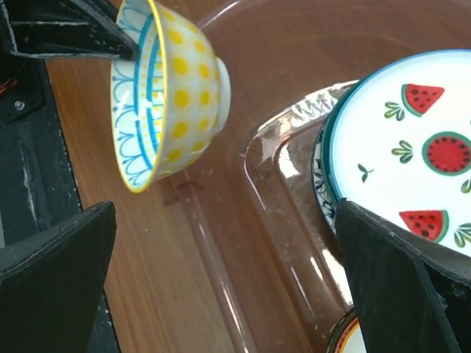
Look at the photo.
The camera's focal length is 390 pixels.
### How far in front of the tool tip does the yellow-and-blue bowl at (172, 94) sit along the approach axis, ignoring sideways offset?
6 cm

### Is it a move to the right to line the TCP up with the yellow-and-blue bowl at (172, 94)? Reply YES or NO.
NO

